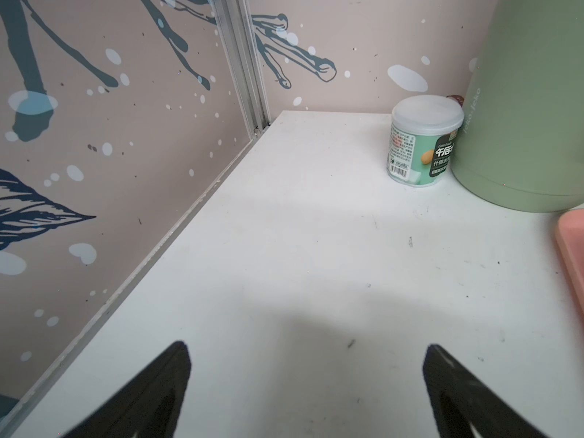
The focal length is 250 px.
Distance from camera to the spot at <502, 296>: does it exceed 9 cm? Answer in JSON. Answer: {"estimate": true}
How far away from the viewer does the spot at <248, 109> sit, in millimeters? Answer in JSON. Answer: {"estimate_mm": 460}
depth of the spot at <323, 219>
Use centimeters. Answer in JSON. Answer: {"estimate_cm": 26.1}
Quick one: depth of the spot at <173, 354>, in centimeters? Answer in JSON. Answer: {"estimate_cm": 9.0}
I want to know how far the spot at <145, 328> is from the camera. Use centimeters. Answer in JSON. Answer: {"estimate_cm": 21.3}
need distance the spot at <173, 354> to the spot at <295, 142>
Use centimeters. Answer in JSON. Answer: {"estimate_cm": 33.3}
